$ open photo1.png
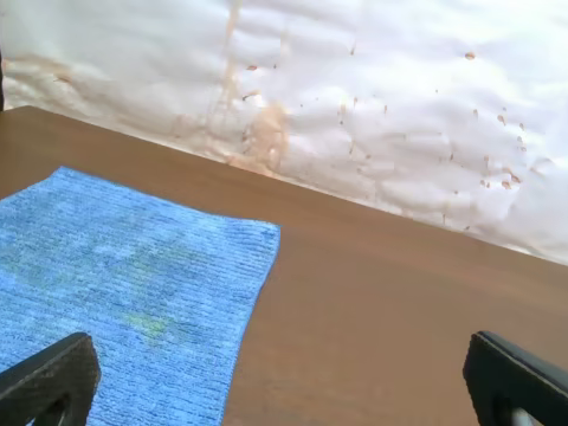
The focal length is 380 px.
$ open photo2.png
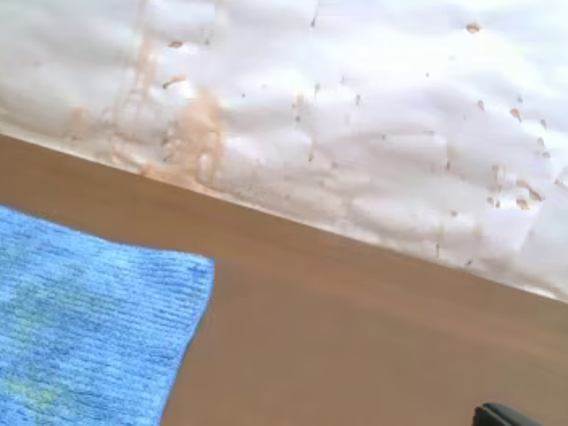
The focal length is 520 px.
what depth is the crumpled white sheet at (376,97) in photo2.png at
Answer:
23.0 inches
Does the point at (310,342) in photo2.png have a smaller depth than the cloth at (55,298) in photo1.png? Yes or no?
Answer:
No
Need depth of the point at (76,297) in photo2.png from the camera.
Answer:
14.8 inches
